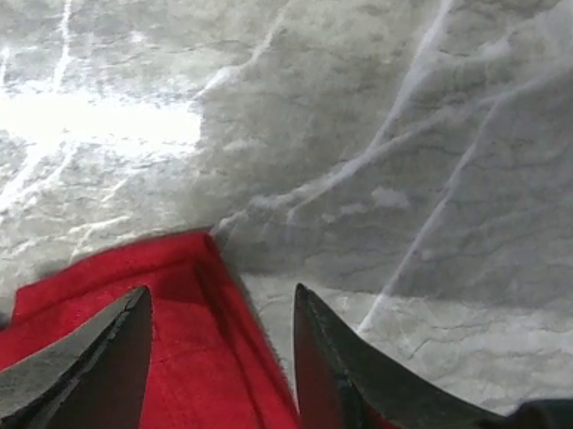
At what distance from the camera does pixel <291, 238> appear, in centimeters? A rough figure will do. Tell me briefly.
Pixel <291, 238> has a depth from the camera of 15 cm.
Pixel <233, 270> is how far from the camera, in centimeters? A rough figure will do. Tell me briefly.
The range from the camera to pixel <233, 270> is 16 cm.
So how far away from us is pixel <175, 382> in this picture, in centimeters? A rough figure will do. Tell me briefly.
Pixel <175, 382> lies at roughly 17 cm from the camera.
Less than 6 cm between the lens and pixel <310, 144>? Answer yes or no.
No.
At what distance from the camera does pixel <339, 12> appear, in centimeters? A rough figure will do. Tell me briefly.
Pixel <339, 12> has a depth from the camera of 13 cm.
